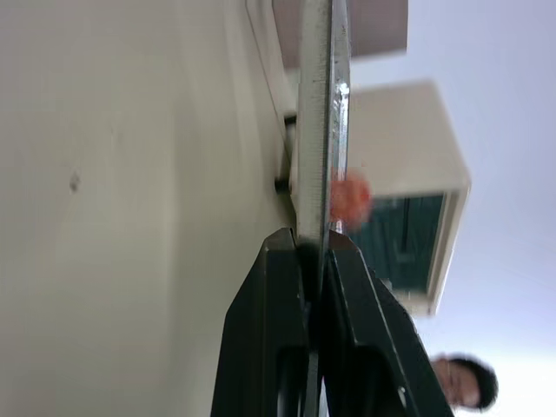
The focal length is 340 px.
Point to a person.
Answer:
[465, 382]

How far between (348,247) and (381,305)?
0.052ft

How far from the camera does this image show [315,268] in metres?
0.070

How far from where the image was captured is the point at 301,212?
0.239 ft

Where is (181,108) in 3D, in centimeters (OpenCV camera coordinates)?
(-5.2, -5.5, 18.6)

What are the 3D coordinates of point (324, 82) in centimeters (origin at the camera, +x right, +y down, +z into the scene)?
(0.9, -2.6, 6.9)

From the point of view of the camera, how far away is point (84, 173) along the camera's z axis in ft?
0.373

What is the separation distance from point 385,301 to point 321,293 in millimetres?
12

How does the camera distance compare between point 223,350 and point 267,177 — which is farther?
point 267,177

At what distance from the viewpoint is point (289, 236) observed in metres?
0.082

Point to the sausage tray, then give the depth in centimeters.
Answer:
(317, 104), 6.9 centimeters

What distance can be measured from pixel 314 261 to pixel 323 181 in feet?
0.055

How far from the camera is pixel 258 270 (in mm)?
71

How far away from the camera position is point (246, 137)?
11.59 inches

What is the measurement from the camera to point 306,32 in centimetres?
7.1

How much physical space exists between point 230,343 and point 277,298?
11mm

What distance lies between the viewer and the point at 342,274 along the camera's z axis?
0.068 meters

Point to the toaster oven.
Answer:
[408, 199]

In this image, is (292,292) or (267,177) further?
(267,177)
